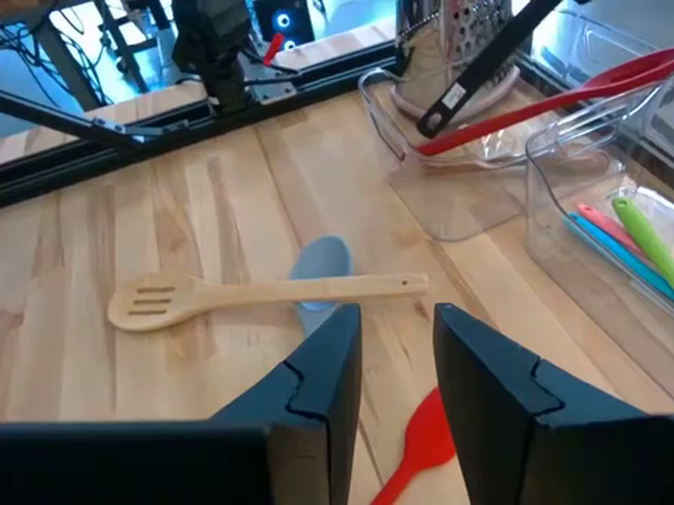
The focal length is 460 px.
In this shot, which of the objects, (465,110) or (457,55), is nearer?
(457,55)

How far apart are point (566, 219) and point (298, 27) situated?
1990 millimetres

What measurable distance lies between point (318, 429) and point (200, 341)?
14.61 inches

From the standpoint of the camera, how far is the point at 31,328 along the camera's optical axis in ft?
1.470

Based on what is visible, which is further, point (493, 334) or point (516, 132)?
point (516, 132)

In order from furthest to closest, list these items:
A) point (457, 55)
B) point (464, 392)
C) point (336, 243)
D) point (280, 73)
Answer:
1. point (280, 73)
2. point (457, 55)
3. point (336, 243)
4. point (464, 392)

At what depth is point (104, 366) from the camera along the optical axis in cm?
40.3

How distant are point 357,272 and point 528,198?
0.600 ft

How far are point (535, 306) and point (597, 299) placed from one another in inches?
1.95

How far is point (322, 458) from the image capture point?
0.170 ft

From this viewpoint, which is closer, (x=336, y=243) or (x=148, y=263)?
(x=336, y=243)

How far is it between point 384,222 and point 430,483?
24.4 centimetres

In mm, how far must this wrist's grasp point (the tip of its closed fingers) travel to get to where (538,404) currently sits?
49

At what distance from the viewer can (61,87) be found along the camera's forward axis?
159.6 centimetres

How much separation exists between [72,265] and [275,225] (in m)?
0.221

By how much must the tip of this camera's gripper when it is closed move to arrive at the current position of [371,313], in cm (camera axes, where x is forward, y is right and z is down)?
(28.1, 1.3, 3.4)

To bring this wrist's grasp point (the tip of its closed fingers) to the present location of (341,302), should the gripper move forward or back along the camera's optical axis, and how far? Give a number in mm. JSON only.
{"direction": "forward", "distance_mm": 275}

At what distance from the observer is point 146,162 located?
605mm

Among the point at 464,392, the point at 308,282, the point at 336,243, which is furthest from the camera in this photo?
the point at 336,243

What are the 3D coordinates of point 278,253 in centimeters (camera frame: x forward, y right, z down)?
(45.6, -5.7, 0.1)

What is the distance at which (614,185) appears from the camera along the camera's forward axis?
43.2cm

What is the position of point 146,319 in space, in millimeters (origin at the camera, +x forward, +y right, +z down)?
(423, -172, 60)

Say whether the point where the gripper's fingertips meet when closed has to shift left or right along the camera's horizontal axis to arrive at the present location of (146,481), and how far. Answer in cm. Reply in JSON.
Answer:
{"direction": "left", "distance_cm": 3.1}

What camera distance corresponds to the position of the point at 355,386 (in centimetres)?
8.6

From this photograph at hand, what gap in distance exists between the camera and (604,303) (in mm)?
355

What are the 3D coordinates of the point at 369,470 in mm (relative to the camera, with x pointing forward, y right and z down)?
(308, 23, 147)

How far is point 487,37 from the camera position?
1.574 ft
